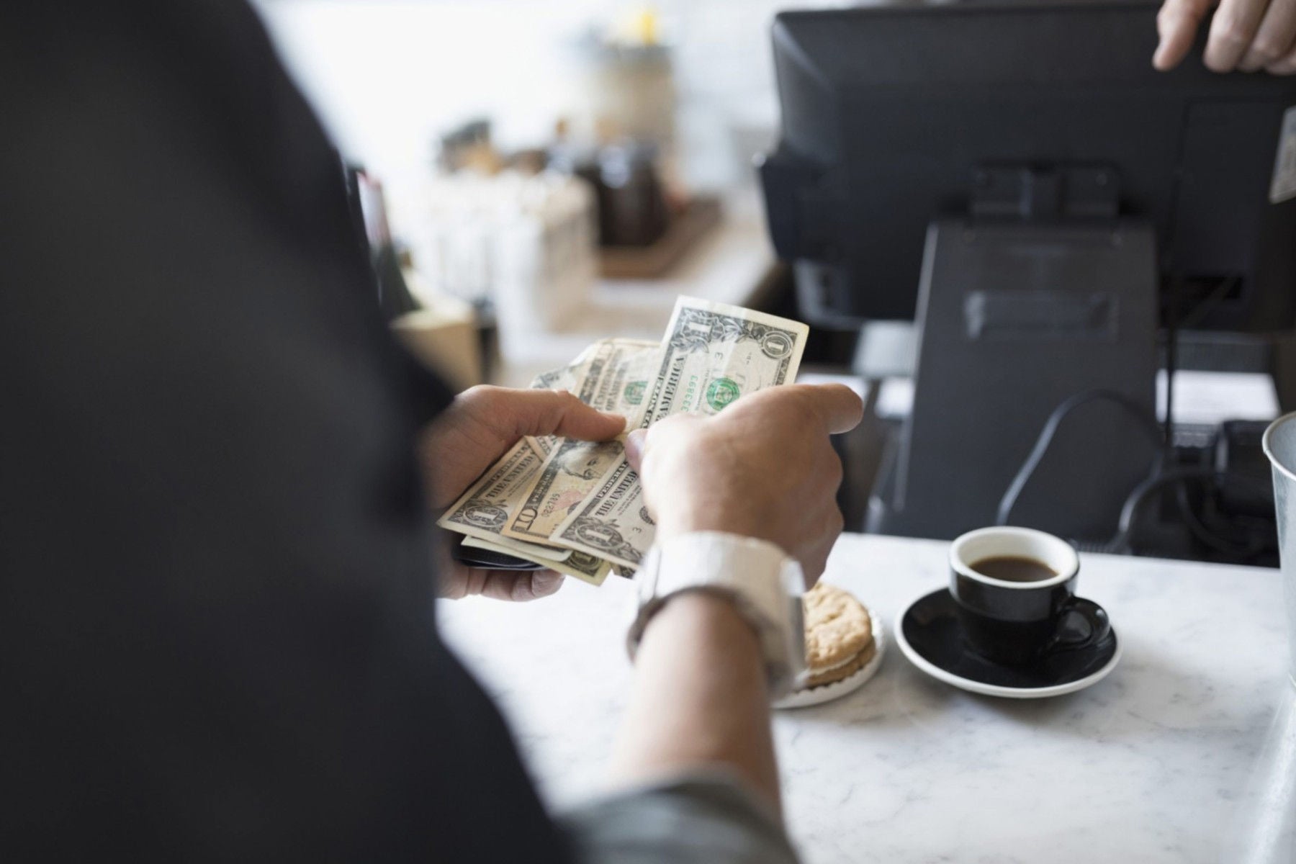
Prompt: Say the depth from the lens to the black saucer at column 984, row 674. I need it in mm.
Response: Around 933mm

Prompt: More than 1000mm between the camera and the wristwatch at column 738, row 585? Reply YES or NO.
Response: NO

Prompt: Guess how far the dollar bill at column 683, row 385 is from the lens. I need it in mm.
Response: Around 940mm

